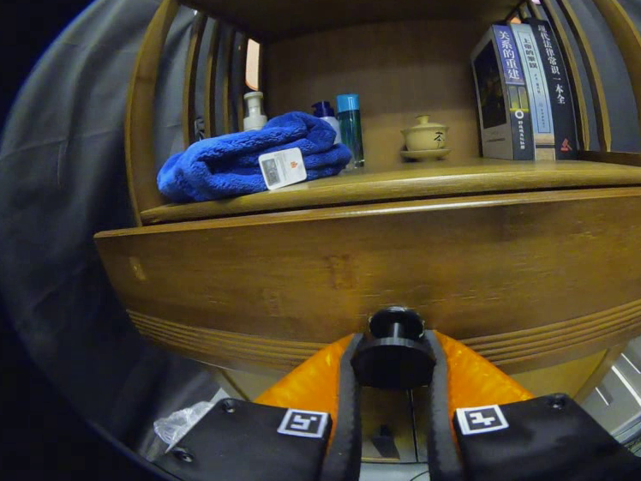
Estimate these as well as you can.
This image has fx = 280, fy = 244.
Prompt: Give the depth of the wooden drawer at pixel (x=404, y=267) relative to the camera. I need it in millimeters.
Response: About 135 millimeters.

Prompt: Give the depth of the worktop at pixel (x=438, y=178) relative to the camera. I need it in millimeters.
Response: About 183 millimeters.

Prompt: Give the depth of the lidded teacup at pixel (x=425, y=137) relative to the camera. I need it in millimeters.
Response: About 425 millimeters.

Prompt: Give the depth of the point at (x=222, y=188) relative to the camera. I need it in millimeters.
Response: About 220 millimeters.

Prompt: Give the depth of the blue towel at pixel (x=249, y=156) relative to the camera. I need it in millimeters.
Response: About 239 millimeters.

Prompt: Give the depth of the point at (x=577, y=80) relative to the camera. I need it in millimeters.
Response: About 198 millimeters.

